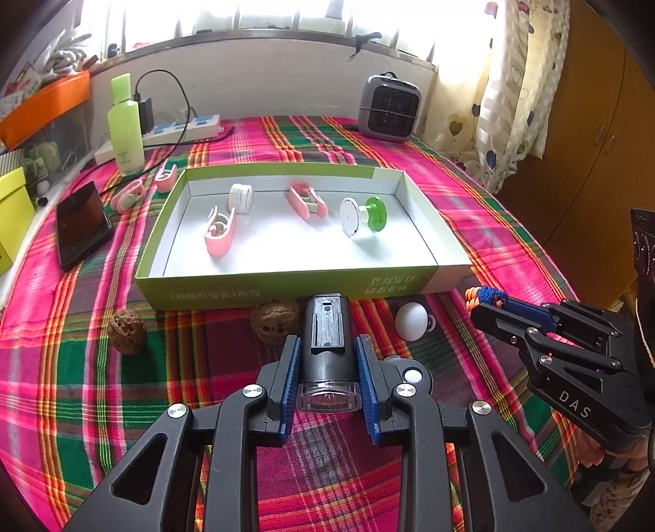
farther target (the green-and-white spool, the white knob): the green-and-white spool
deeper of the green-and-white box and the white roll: the white roll
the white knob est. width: 2.4 cm
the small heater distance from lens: 38.6 cm
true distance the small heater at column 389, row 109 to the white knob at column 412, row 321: 42.0 cm
